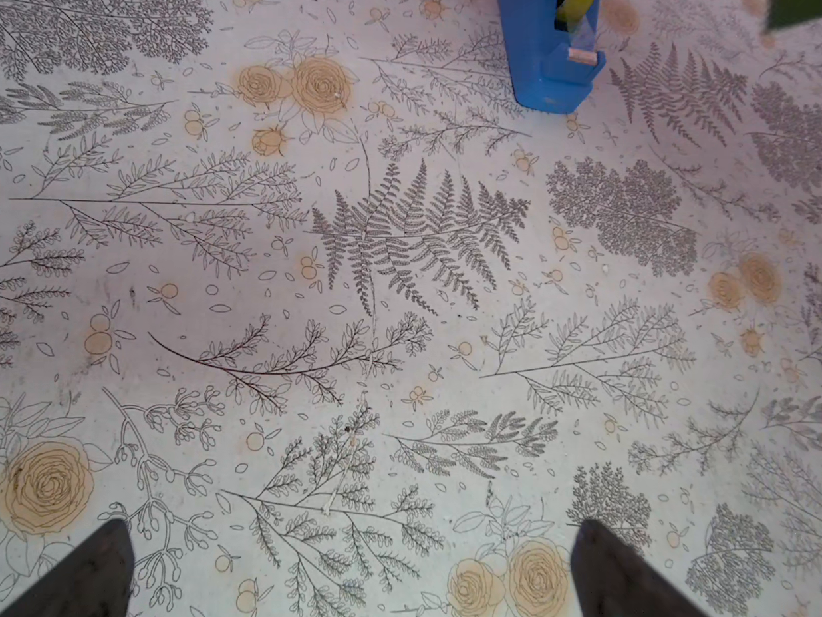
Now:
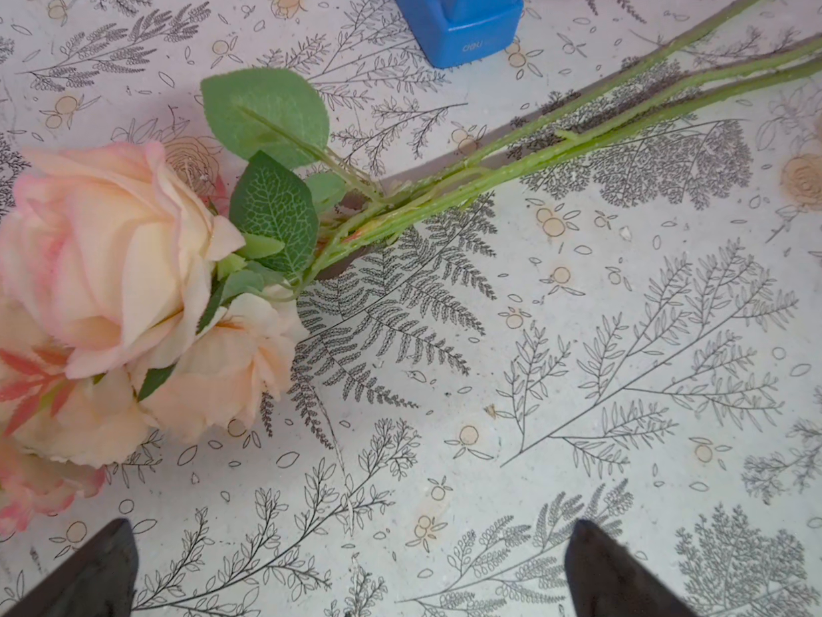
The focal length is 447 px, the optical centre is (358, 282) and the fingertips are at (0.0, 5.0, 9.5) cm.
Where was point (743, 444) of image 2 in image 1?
[635, 431]
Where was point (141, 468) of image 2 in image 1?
[231, 269]
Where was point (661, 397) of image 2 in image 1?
[595, 380]
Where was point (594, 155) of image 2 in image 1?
[601, 210]
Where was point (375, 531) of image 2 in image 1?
[383, 382]
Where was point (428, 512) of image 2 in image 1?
[423, 385]
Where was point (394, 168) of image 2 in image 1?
[469, 154]
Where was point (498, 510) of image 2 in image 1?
[469, 404]
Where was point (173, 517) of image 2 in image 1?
[244, 311]
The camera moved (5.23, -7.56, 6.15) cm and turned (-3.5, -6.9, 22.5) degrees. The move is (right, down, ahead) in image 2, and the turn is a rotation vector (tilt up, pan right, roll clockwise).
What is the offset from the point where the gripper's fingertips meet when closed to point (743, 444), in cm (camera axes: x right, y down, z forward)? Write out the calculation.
In image 1: (635, 431)
Lens distortion: small
With the camera's turn undone = (635, 431) rotated by (3.5, 6.9, -22.5) degrees = (746, 277)
Parallax in y = 277 − 444 = -167 px
Pixels from centre = 277 − 282 = -5 px
Depth = (focal length × move down − pixels from centre × move ahead) ÷ parallax = (447 × (-7.56) − (-5) × 6.15) ÷ (-167) = (-3379.32 − (-30.75)) ÷ (-167) = -3348.57 ÷ (-167) = 20.1 cm
Right of the camera ≈ 17.4 cm
Down from the camera ≈ 6.8 cm
From the fingertips = (right, down, depth) − fingertips = (17.4, 6.8, 20.1) − (0.0, 5.0, 9.5) = (17.4, 1.8, 10.6) cm
Is that point where the fingertips would close? no
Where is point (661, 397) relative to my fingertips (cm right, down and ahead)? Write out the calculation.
In image 1: (595, 380)
Lens distortion: small
With the camera's turn undone = (595, 380) rotated by (3.5, 6.9, -22.5) degrees = (683, 243)
Parallax in y = 243 − 397 = -154 px
Pixels from centre = 243 − 282 = -39 px
Depth = (focal length × move down − pixels from centre × move ahead) ÷ parallax = (447 × (-7.56) − (-39) × 6.15) ÷ (-154) = (-3379.32 − (-239.85)) ÷ (-154) = -3139.47 ÷ (-154) = 20.4 cm
Right of the camera ≈ 13.9 cm
Down from the camera ≈ 4.9 cm
From the fingertips = (right, down, depth) − fingertips = (13.9, 4.9, 20.4) − (0.0, 5.0, 9.5) = (13.9, -0.1, 10.9) cm
Is that point where the fingertips would close? no
